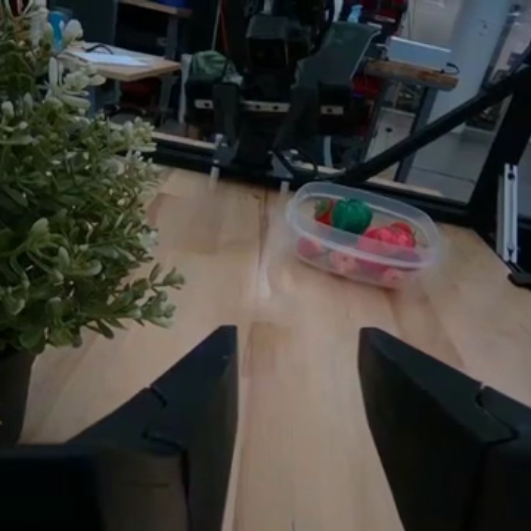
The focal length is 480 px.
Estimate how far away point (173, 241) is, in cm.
49.6
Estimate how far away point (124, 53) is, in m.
2.574
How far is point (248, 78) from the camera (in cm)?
54.5
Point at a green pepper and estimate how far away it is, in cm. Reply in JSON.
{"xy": [351, 214], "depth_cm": 55.4}
